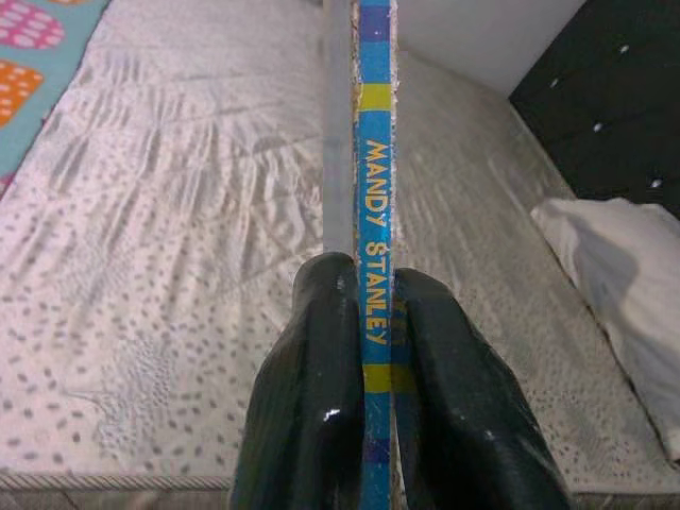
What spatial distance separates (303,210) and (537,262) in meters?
0.544

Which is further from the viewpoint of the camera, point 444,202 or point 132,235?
point 444,202

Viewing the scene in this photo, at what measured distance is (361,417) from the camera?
0.061m

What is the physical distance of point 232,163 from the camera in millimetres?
648

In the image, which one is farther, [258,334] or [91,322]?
[258,334]

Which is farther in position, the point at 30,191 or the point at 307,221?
the point at 307,221

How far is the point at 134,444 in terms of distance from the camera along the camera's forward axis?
0.359m

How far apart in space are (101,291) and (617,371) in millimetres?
850

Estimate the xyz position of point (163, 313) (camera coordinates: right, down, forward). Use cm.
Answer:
(-18.8, 6.1, 44.4)

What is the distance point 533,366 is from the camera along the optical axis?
0.677 meters

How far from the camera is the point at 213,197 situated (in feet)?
1.917

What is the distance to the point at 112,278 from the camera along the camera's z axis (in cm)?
44.4

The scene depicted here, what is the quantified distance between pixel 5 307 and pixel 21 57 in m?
0.405

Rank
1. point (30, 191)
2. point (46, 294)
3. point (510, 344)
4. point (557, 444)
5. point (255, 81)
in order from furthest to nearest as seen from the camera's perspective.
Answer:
point (255, 81) > point (510, 344) > point (557, 444) > point (30, 191) > point (46, 294)

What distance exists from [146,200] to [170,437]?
289 millimetres

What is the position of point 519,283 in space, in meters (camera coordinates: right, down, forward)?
(0.331, 0.054, 0.819)

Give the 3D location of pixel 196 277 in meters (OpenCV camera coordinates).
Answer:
(-0.170, 0.026, 0.491)

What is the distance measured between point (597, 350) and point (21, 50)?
105.4cm

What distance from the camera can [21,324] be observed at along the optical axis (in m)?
0.376

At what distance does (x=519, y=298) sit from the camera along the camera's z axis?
2.573ft

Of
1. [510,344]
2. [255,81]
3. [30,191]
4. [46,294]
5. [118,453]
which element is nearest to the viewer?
[118,453]

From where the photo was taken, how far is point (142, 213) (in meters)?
0.515

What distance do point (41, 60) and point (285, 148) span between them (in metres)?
0.363
